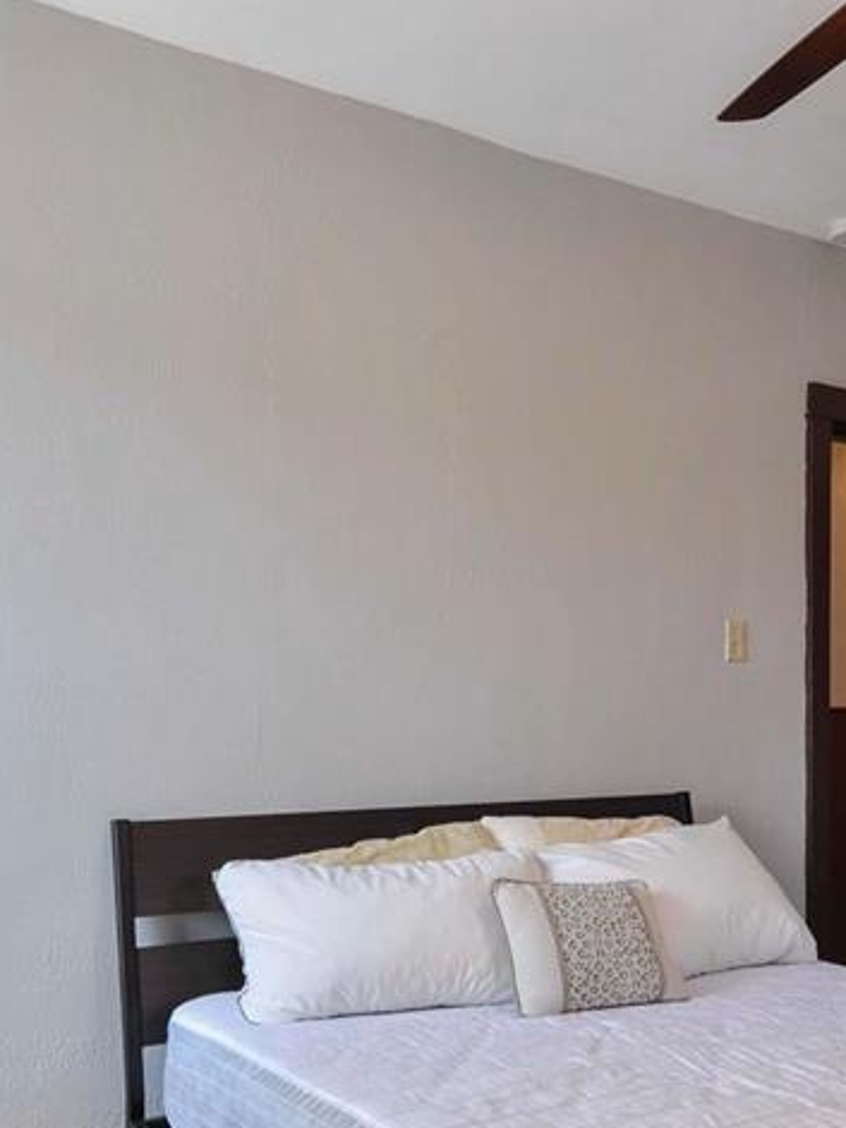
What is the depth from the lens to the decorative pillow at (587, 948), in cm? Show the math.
Edges: (495, 885), (679, 995)
Actual size across the line of sight ~ 40.9 cm
Size in pixels = sqrt((679 - 495)**2 + (995 - 885)**2) = 214 px
Focal length ~ 1220 px
Depth = focal length * actual size / size in pixels = 1220 * 40.9 / 214 = 233.2 cm
